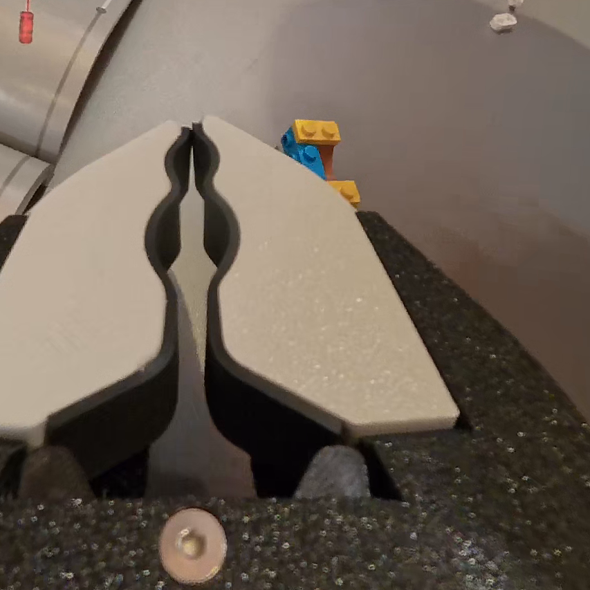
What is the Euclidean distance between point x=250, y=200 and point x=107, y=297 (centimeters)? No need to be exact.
3 centimeters.
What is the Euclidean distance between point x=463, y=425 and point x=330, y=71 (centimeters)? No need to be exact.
19 centimeters.
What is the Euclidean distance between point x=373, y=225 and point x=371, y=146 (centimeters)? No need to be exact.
14 centimeters.
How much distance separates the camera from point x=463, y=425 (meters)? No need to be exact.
0.07 meters.
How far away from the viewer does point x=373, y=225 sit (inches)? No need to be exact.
4 inches.
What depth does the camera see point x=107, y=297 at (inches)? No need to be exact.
3 inches.
